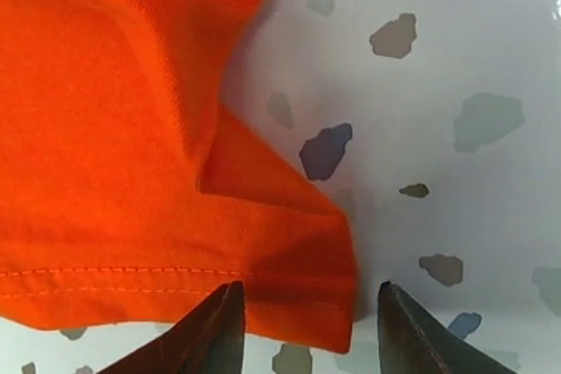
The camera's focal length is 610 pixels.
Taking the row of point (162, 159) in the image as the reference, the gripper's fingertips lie below it.
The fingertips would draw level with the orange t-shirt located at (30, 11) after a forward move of 32 mm.
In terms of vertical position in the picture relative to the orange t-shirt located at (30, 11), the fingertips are further down.
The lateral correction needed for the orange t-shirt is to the left.
